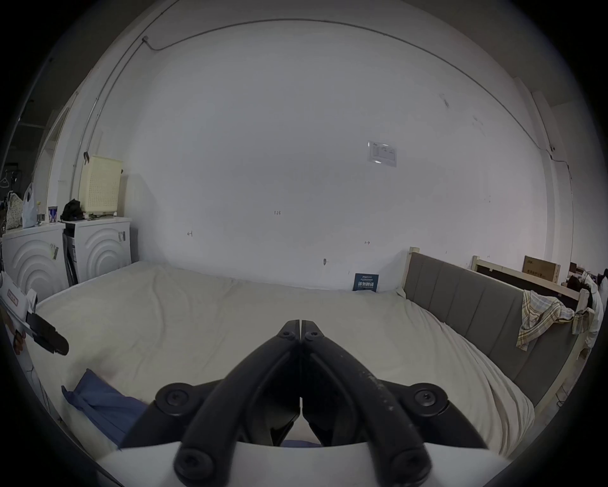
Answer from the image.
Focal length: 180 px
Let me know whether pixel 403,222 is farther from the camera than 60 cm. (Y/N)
Y
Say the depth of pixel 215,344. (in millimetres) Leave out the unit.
476
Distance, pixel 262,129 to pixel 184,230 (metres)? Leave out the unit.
0.905
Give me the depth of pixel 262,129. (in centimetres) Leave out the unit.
104.9
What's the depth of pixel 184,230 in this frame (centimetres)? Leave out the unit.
113.1
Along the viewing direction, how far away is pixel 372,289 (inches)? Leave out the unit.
47.0
